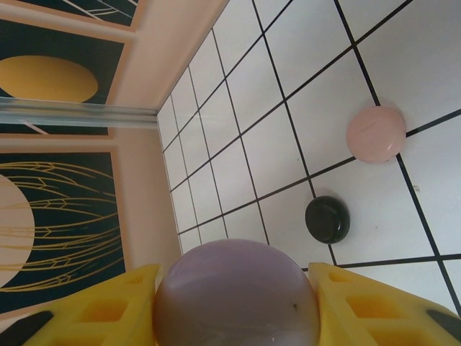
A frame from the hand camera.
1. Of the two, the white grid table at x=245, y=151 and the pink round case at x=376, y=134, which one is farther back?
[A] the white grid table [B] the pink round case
A
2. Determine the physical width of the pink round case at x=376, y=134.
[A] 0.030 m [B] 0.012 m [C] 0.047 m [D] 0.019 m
C
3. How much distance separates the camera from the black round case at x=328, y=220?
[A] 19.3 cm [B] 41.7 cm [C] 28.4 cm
C
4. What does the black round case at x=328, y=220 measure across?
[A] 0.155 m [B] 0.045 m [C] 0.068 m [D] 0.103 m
B
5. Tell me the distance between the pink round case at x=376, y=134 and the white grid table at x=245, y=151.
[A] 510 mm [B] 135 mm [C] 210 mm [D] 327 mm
C
